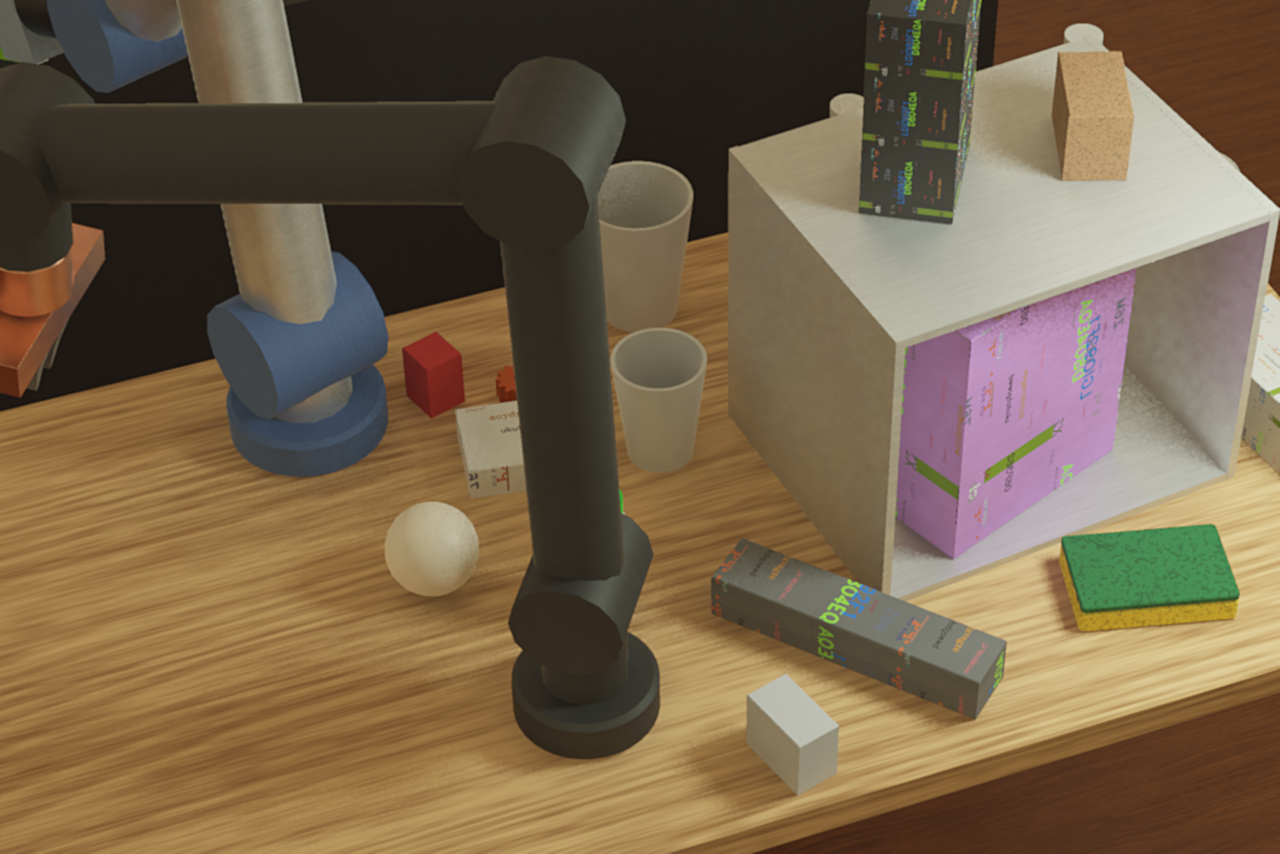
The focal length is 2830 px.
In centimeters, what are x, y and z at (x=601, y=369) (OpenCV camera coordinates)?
(-2.3, -3.5, 171.1)

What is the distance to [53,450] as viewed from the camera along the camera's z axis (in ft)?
7.013

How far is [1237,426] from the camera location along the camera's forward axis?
2055 millimetres

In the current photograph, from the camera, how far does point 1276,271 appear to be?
11.800ft

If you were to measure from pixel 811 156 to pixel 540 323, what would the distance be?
1.241ft

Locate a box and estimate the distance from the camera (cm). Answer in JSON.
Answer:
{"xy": [1092, 116], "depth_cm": 191.5}

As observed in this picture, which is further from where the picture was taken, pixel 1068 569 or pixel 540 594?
pixel 1068 569

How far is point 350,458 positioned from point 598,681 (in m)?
0.331

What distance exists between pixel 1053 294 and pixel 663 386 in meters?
0.359

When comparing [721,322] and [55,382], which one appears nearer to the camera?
[721,322]

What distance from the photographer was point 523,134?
157.2 centimetres

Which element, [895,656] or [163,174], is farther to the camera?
[895,656]

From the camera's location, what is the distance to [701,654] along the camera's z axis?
1971 millimetres

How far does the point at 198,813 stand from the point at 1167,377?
0.787 metres

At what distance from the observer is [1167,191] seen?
6.370ft

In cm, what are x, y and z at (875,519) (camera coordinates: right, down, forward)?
(16.2, 6.4, 195.4)

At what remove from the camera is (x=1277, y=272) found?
11.795 feet

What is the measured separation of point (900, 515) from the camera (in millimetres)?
2051
